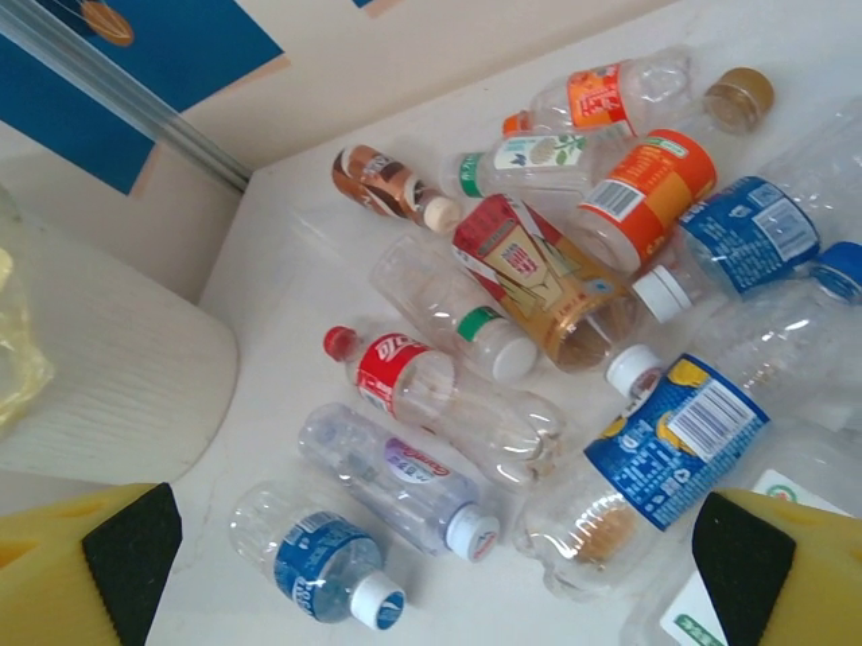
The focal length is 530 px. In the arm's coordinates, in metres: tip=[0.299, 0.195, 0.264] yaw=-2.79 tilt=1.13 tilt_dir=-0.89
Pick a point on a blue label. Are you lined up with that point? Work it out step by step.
Blue label: at (666, 450)
Spot straight below the gripper: (686, 598)
Error right in the picture ≈ 0.008 m (measured parallel to the ground, though from here the point appears left of the landing spot)
Error up in the picture ≈ 0.064 m
Picture right, in the arm's axes = (cos(yaw), sin(yaw)) = (cos(-2.79), sin(-2.79)) = (-0.939, -0.344)
Picture up, in the arm's axes = (-sin(yaw), cos(yaw)) = (0.344, -0.939)
Move = error right * picture right + error up * picture up = 0.008 * (-0.939, -0.344) + 0.064 * (0.344, -0.939) = (0.015, -0.063) m
Target = tip + move = (0.299, 0.195) + (0.015, -0.063) = (0.314, 0.132) m
Length of the move = sqrt(0.015^2 + (-0.063)^2) = 0.065 m
Lined up (within 0.02 m)? 0.065 >= 0.02, so no
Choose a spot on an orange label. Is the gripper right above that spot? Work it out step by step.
Orange label: at (668, 174)
Spot straight below the gripper: (686, 598)
Error right in the picture ≈ 0.047 m (measured parallel to the ground, though from here the point appears left of the landing spot)
Error up in the picture ≈ 0.234 m
Picture right, in the arm's axes = (cos(yaw), sin(yaw)) = (cos(-2.79), sin(-2.79)) = (-0.939, -0.344)
Picture up, in the arm's axes = (-sin(yaw), cos(yaw)) = (0.344, -0.939)
Move = error right * picture right + error up * picture up = 0.047 * (-0.939, -0.344) + 0.234 * (0.344, -0.939) = (0.036, -0.236) m
Target = tip + move = (0.299, 0.195) + (0.036, -0.236) = (0.335, -0.041) m
Length of the move = sqrt(0.036^2 + (-0.236)^2) = 0.239 m
Lined up (within 0.02 m)? 0.239 >= 0.02, so no
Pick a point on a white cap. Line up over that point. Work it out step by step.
White cap: at (474, 530)
Spot straight below the gripper: (686, 598)
Error right in the picture ≈ -0.114 m
Error up in the picture ≈ 0.043 m
Picture right, in the arm's axes = (cos(yaw), sin(yaw)) = (cos(-2.79), sin(-2.79)) = (-0.939, -0.344)
Picture up, in the arm's axes = (-sin(yaw), cos(yaw)) = (0.344, -0.939)
Move = error right * picture right + error up * picture up = -0.114 * (-0.939, -0.344) + 0.043 * (0.344, -0.939) = (0.122, -0.001) m
Target = tip + move = (0.299, 0.195) + (0.122, -0.001) = (0.421, 0.194) m
Length of the move = sqrt(0.122^2 + (-0.001)^2) = 0.122 m
Lined up to begin with (within 0.02 m)? 0.122 >= 0.02, so no
